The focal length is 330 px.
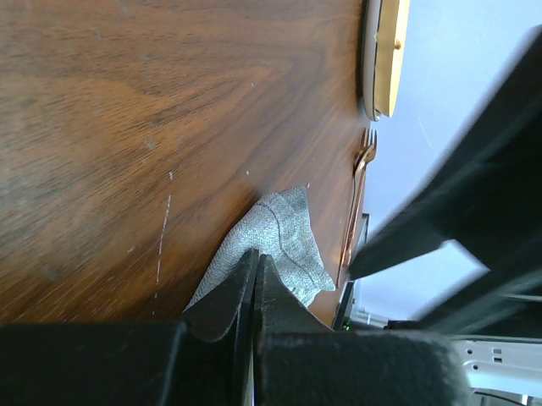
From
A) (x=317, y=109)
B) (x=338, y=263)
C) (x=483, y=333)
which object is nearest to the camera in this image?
(x=483, y=333)

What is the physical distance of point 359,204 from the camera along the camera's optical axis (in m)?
0.568

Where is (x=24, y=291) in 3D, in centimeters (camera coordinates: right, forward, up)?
(-5.0, 6.5, -1.7)

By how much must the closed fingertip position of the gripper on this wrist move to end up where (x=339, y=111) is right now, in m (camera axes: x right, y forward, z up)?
(0.067, 0.159, 0.113)

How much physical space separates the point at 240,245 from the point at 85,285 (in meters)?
0.069

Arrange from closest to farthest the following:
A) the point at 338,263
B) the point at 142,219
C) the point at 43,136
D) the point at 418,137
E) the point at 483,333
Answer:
the point at 43,136
the point at 142,219
the point at 483,333
the point at 338,263
the point at 418,137

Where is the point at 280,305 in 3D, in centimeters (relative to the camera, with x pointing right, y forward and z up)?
(0.1, 8.7, -2.6)

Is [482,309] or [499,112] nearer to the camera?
[482,309]

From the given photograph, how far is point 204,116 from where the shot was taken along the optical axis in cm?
11.2

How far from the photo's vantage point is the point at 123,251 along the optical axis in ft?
0.285

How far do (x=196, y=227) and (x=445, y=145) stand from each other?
58.9 centimetres

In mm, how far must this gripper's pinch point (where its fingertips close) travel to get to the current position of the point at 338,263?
309

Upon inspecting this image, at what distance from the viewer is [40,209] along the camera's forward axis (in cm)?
6.5

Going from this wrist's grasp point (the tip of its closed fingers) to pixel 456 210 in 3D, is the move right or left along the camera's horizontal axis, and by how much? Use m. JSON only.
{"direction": "right", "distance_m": 0.081}

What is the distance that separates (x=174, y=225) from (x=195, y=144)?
0.091 feet

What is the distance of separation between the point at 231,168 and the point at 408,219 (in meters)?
0.072

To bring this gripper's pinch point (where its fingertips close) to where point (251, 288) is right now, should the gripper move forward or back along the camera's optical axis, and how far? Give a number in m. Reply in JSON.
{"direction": "back", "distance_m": 0.048}

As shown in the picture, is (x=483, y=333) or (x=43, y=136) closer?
(x=43, y=136)

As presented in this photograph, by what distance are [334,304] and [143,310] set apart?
423 mm

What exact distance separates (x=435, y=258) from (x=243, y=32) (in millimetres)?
715

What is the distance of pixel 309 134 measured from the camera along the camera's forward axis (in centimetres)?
23.1

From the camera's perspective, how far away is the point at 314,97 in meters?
0.229

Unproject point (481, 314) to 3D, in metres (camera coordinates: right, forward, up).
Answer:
(0.067, 0.107, -0.035)

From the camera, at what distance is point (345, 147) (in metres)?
0.361

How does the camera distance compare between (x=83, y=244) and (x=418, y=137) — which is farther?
(x=418, y=137)

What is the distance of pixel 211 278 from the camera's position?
12.6 cm

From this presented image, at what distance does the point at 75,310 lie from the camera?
76mm
